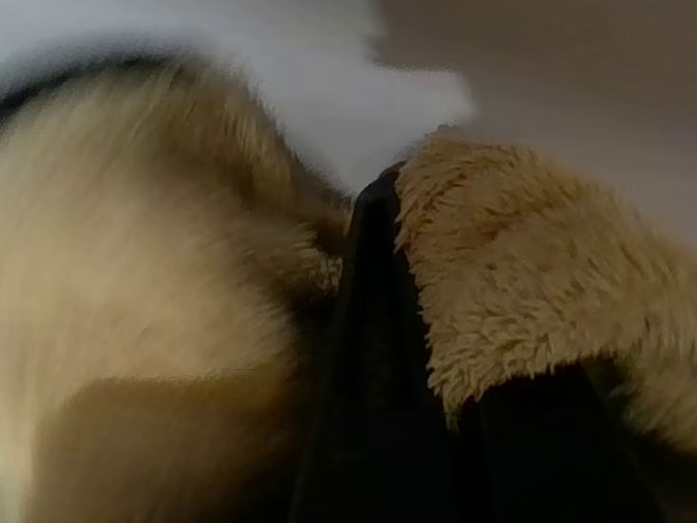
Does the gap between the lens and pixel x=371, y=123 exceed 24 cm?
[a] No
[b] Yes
[a]
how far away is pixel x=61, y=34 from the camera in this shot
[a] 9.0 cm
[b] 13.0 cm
[b]
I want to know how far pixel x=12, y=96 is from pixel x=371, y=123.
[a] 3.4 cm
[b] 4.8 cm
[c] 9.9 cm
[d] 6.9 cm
[d]
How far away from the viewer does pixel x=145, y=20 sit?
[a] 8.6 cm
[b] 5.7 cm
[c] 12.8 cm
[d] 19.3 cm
[c]
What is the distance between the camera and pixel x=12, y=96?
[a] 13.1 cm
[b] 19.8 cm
[a]
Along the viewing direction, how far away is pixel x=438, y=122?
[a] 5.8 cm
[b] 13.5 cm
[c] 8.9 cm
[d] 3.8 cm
[b]
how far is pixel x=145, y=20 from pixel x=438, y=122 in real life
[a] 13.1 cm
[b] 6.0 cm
[b]
